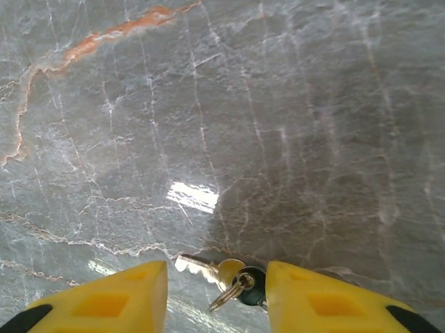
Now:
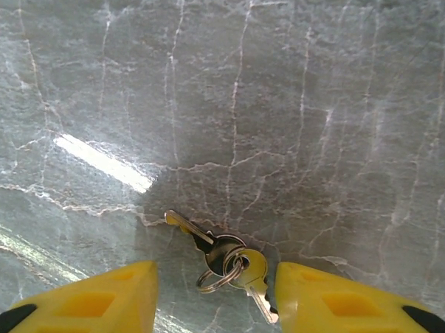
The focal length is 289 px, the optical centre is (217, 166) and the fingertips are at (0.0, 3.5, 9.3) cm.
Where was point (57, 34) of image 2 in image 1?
[85, 129]
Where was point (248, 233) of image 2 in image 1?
[249, 254]
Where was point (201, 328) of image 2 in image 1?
out of view
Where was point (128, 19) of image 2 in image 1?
[121, 104]
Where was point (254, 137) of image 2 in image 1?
[228, 168]
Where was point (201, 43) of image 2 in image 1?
[169, 106]
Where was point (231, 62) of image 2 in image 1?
[193, 112]
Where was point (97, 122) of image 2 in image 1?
[120, 183]
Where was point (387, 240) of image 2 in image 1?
[385, 242]
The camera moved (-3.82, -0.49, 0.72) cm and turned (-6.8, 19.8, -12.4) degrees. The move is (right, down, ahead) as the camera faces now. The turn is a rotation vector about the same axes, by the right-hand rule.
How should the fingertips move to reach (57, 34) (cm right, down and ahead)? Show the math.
In image 1: (85, 129)
Lens distortion: small
With the camera's turn undone = (85, 129) rotated by (6.8, -19.8, 12.4) degrees = (-52, 29)
Disparity in x = -52 − 57 = -109 px
Pixels from centre = -52 − 217 = -269 px
Depth = (focal length × move right − pixels from centre × move ahead) / disparity = (289 × (-3.82) − (-269) × 0.72) / (-109) = (-1103.98 − (-193.68)) / (-109) = -910.3 / (-109) = 8.4 cm
Right of the camera = (x − centre x) × depth / focal length = (57 − 217) × 8.4 / 289 = -4.7 cm
Down from the camera = (y − centre y) × depth / focal length = (34 − 166) × 8.4 / 289 = -3.8 cm
From the fingertips = (right, down, depth) − fingertips = (-4.7, -3.8, 8.4) − (0.0, 3.5, 9.3) = (-4.7, -7.3, -0.9) cm
Would closing now pinch that exact spot? no
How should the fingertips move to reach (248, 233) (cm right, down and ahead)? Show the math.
In image 1: (249, 254)
Lens distortion: small
With the camera's turn undone = (249, 254) rotated by (6.8, -19.8, 12.4) degrees = (133, 214)
Disparity in x = 133 − 248 = -115 px
Pixels from centre = 133 − 217 = -84 px
Depth = (focal length × move right − pixels from centre × move ahead) / disparity = (289 × (-3.82) − (-84) × 0.72) / (-115) = (-1103.98 − (-60.48)) / (-115) = -1043.5 / (-115) = 9.1 cm
Right of the camera = (x − centre x) × depth / focal length = (248 − 217) × 9.1 / 289 = 1.0 cm
Down from the camera = (y − centre y) × depth / focal length = (233 − 166) × 9.1 / 289 = 2.1 cm
From the fingertips = (right, down, depth) − fingertips = (1.0, 2.1, 9.1) − (0.0, 3.5, 9.3) = (1.0, -1.4, -0.2) cm
Would closing now pinch that exact spot? maybe
